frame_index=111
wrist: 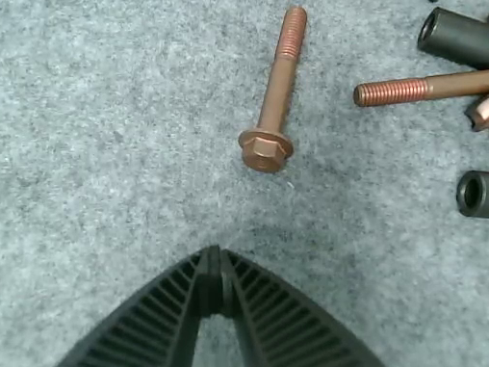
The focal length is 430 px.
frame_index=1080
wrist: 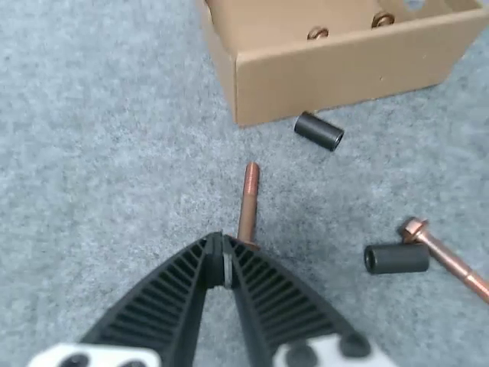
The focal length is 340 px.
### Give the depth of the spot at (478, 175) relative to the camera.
Looks like 25.9 cm.

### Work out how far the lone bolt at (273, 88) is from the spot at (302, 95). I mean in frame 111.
1.7 cm or so.

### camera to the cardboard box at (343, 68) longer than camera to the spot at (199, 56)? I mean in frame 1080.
No.

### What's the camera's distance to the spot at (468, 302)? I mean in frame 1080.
Estimated at 21.3 cm.

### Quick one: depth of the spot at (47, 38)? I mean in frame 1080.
Somewhere near 33.2 cm.

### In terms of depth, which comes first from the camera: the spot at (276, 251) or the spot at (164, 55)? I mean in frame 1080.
It looks like the spot at (276, 251) is nearer.

